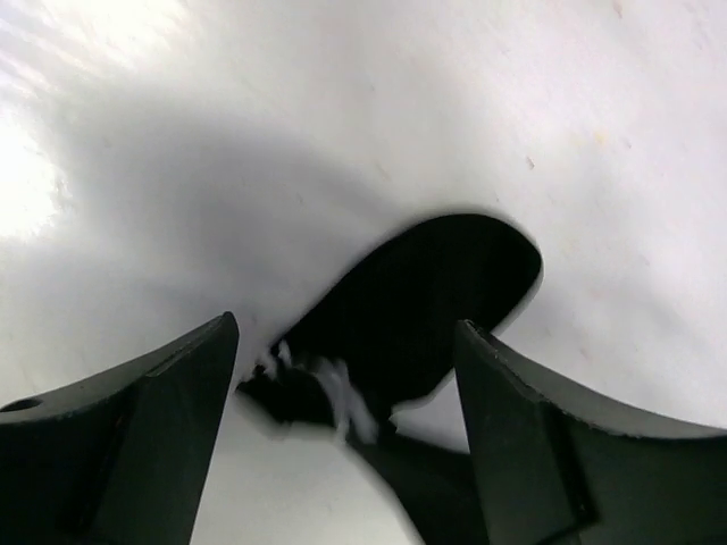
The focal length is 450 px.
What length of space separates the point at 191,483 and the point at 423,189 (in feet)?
0.456

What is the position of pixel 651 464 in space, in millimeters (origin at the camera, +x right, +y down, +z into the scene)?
(32, 21, 49)

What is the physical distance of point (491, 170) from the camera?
0.203 metres

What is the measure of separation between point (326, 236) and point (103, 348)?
93 millimetres

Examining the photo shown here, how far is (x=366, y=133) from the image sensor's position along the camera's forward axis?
0.564 ft

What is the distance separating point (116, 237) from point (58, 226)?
0.055 feet

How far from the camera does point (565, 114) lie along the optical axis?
208 millimetres

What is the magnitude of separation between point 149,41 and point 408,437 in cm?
16.8

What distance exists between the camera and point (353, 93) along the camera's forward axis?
0.538 ft

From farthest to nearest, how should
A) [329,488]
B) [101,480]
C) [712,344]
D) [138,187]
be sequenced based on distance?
1. [712,344]
2. [329,488]
3. [138,187]
4. [101,480]

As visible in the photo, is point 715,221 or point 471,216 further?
point 715,221

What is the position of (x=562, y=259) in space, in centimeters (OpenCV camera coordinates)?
(11.1, -0.9, 24.5)

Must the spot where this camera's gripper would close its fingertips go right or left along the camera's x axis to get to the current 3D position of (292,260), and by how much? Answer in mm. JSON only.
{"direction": "left", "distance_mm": 22}

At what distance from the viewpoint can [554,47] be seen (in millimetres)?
193

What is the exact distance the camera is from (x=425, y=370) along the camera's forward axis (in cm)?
23.3

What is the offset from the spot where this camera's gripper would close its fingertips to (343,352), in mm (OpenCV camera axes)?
(-3, 18, 57)

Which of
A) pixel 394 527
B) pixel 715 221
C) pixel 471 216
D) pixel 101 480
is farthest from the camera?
pixel 715 221

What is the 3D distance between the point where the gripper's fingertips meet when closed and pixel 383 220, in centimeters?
5.9

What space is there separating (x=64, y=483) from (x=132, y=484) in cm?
2.1

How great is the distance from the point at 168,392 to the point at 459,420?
20.1 cm

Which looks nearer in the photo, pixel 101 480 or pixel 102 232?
pixel 101 480

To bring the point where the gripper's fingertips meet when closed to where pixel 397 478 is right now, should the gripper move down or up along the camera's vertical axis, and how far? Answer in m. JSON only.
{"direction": "down", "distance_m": 0.067}

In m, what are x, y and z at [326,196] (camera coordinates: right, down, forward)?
(-0.014, -0.031, 0.175)

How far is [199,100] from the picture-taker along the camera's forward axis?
144 mm

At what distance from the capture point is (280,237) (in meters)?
0.173

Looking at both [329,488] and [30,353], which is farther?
[329,488]

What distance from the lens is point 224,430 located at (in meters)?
0.197
